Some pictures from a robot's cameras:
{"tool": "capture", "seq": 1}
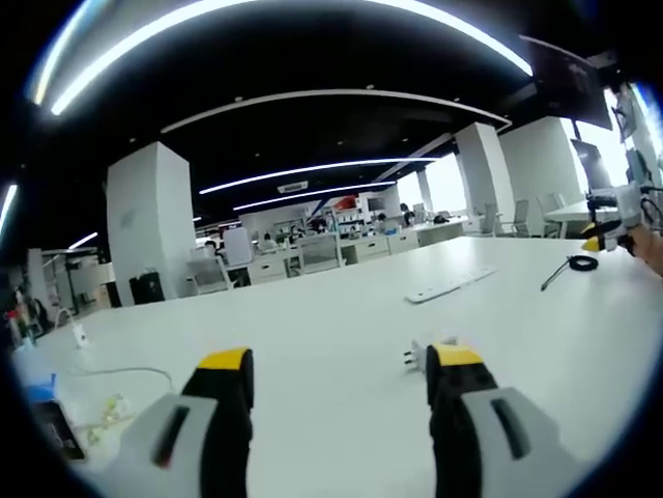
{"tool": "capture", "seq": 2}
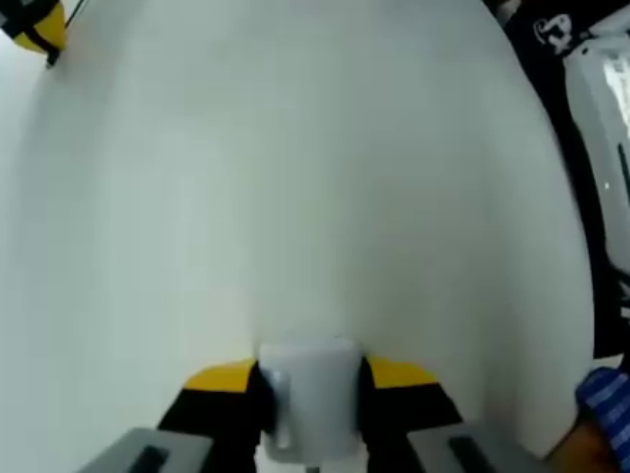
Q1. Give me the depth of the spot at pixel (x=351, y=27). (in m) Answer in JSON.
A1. {"result_m": 0.16}

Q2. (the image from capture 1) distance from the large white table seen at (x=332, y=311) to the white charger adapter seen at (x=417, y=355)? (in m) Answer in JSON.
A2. {"result_m": 0.28}

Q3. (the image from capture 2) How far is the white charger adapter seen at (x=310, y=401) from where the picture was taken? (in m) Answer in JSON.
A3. {"result_m": 0.09}

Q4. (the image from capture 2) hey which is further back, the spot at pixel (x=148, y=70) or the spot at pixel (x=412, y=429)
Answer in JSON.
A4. {"result": "spot at pixel (x=148, y=70)"}

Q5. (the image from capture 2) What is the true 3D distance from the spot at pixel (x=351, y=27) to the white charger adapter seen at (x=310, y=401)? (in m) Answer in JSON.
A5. {"result_m": 0.21}

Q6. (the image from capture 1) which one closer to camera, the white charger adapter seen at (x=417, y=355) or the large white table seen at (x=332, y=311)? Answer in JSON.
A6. {"result": "white charger adapter"}

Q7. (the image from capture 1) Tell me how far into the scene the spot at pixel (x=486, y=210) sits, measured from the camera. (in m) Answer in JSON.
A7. {"result_m": 2.41}

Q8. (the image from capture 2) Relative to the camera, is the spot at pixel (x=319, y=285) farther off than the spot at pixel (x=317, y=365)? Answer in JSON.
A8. {"result": true}

